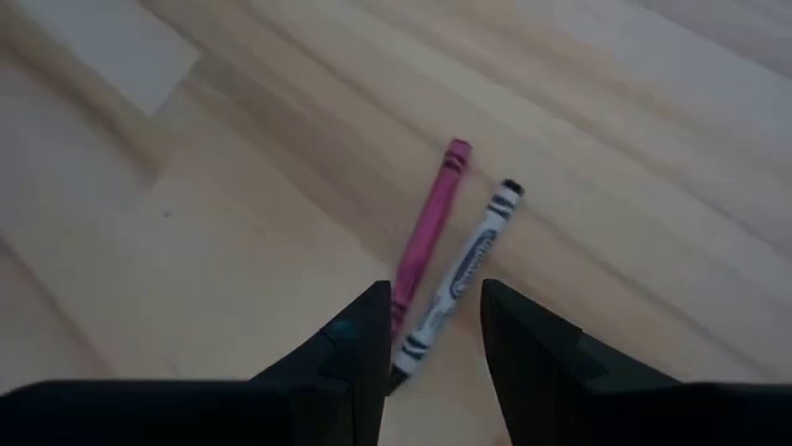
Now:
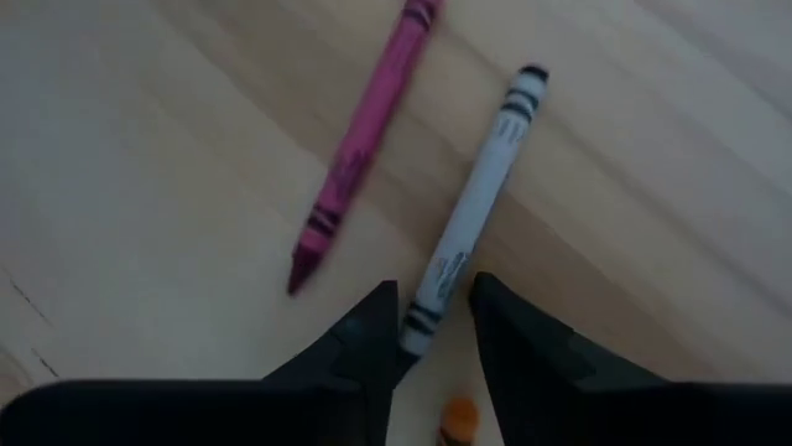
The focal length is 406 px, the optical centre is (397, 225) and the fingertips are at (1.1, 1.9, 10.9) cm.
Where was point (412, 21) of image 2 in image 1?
[450, 170]
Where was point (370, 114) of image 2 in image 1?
[423, 233]
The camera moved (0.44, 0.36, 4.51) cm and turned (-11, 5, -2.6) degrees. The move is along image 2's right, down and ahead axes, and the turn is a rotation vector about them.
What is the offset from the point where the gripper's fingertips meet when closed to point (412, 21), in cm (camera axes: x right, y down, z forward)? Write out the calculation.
In image 1: (450, 170)
Lens distortion: small
Without the rotation = (450, 170) rotated by (11, -5, 2.6) degrees = (420, 90)
Disparity in y = 90 − 21 = 69 px
Pixels from centre = 90 − 225 = -135 px
Depth = (focal length × move down − pixels from centre × move ahead) / disparity = (406 × 0.36 − (-135) × 4.51) / 69 = (146.16 − (-608.85)) / 69 = 755.01 / 69 = 10.9 cm
Right of the camera = (x − centre x) × depth / focal length = (412 − 397) × 10.9 / 406 = 0.4 cm
Down from the camera = (y − centre y) × depth / focal length = (21 − 225) × 10.9 / 406 = -5.5 cm
Offset = (right, down, depth) − fingertips = (0.4, -5.5, 10.9) − (1.1, 1.9, 10.9) = (-0.7, -7.4, 0.0) cm
If I closed now, would that point be between the fingertips? no
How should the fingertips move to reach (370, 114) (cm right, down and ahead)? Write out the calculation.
In image 1: (423, 233)
Lens distortion: small
Without the rotation = (423, 233) rotated by (11, -5, 2.6) degrees = (389, 155)
Disparity in y = 155 − 114 = 41 px
Pixels from centre = 155 − 225 = -70 px
Depth = (focal length × move down − pixels from centre × move ahead) / disparity = (406 × 0.36 − (-70) × 4.51) / 41 = (146.16 − (-315.7)) / 41 = 461.86 / 41 = 11.3 cm
Right of the camera = (x − centre x) × depth / focal length = (370 − 397) × 11.3 / 406 = -0.8 cm
Down from the camera = (y − centre y) × depth / focal length = (114 − 225) × 11.3 / 406 = -3.1 cm
Offset = (right, down, depth) − fingertips = (-0.8, -3.1, 11.3) − (1.1, 1.9, 10.9) = (-1.9, -5.0, 0.4) cm
If I closed now, would that point be between the fingertips? no
